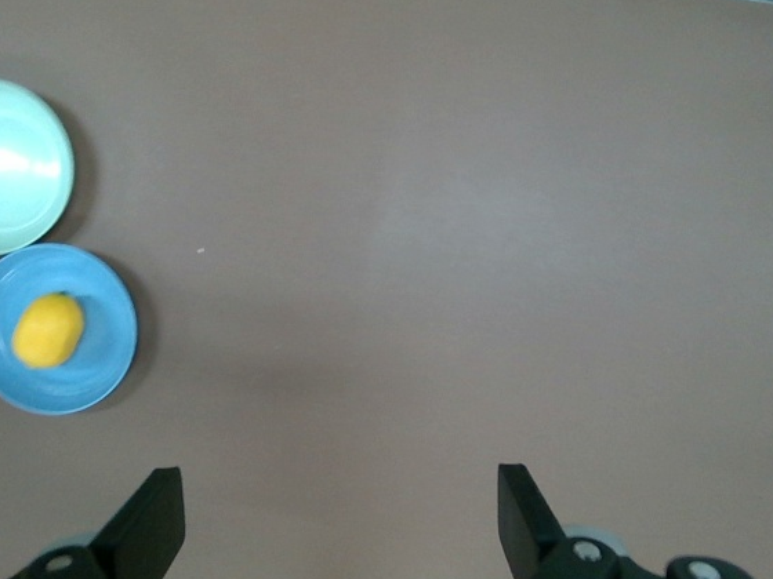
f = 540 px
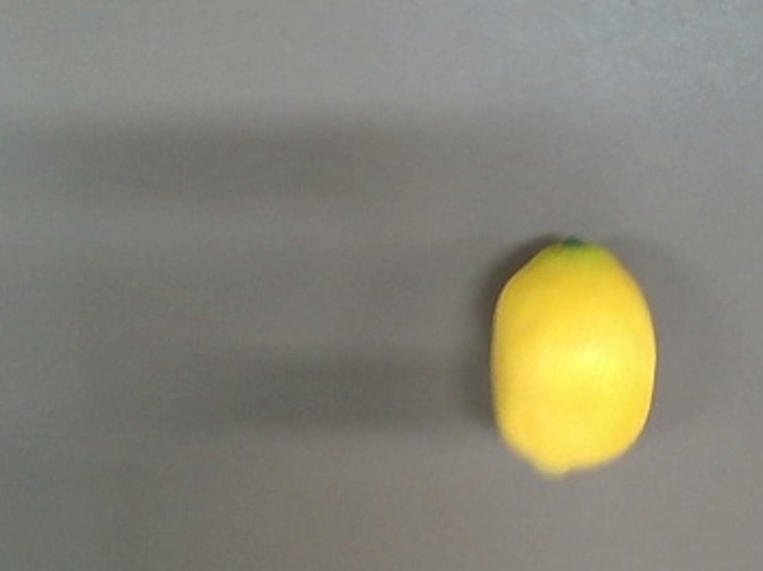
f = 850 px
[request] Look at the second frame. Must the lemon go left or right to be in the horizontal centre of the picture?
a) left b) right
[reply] a)
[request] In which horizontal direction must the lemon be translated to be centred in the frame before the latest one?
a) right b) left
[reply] a)
